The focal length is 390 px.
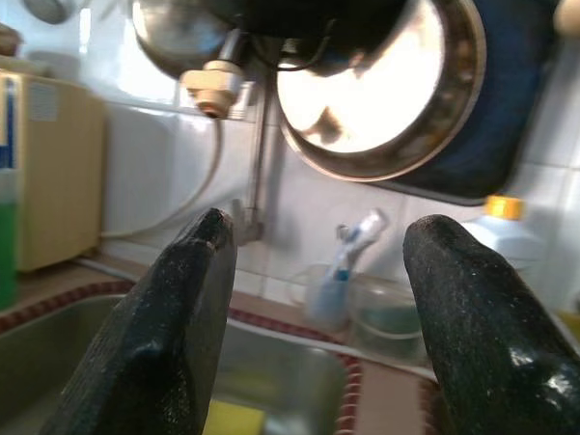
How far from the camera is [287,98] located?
521 mm

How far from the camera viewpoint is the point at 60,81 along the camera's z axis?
0.531 meters

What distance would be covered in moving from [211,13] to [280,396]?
50.0cm

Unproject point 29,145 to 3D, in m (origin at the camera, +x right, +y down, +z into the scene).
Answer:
(-0.342, -0.095, 0.502)

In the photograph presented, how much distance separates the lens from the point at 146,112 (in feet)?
2.096

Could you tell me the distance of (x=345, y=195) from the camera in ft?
1.866

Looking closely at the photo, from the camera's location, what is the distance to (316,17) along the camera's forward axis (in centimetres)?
40.7

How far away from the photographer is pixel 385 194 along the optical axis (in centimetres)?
55.4

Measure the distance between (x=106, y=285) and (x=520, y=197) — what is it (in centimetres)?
59.9

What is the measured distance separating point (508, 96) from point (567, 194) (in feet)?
0.517

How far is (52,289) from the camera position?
53.9 cm

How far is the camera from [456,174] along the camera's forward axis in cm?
48.3

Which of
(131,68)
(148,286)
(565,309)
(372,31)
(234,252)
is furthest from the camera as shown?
(131,68)

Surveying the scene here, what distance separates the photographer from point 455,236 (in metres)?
0.085

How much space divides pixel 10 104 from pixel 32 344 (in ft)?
1.005

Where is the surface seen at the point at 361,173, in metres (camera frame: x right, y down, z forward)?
(0.095, -0.059, 0.513)

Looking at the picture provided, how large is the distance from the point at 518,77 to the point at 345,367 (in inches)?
15.62

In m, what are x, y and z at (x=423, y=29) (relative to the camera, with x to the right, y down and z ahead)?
(0.149, -0.210, 0.428)

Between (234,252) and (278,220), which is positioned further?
(278,220)

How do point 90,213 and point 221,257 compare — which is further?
point 90,213

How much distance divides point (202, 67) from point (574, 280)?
558mm

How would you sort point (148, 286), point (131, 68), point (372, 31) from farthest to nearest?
1. point (131, 68)
2. point (372, 31)
3. point (148, 286)

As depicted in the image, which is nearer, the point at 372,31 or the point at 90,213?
the point at 372,31
